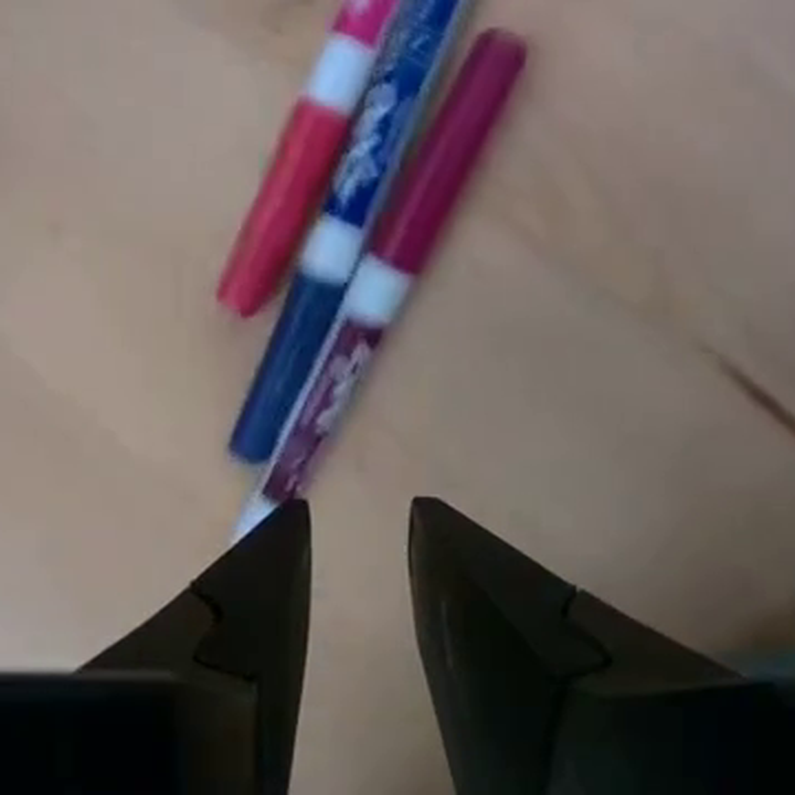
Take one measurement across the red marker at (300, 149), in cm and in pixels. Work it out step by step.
Actual span: about 1.3 cm
Edge pixels: (280, 141), (335, 165)
Span in the image = sqrt((335 - 280)^2 + (165 - 141)^2) = 60 px
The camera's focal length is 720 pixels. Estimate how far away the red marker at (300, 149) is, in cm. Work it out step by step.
Depth = focal length * actual span / span in the image = 720 * 1.3 / 60 = 15.6 cm
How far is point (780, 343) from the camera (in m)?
0.132
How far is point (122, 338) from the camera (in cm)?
18.1
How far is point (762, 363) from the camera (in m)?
0.134
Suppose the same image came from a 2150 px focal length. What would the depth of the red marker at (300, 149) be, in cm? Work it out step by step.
Depth = focal length * actual span / span in the image = 2150 * 1.3 / 60 = 46.6 cm
